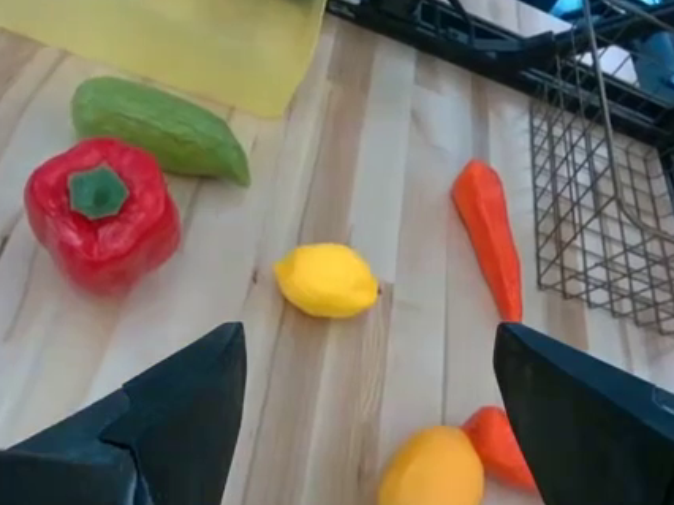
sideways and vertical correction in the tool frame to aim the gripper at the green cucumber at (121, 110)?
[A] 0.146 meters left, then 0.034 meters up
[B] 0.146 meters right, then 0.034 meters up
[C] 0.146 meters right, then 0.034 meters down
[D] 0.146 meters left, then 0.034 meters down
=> A
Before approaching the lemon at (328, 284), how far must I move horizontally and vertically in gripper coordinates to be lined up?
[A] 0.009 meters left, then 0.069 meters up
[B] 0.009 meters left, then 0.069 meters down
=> B
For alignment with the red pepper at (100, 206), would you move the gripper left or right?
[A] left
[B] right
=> A
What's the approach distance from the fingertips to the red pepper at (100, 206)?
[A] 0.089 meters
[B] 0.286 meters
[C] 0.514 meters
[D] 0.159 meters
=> D
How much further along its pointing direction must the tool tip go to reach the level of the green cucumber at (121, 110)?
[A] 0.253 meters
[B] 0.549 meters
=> A
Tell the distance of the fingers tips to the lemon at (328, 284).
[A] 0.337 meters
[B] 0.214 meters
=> B
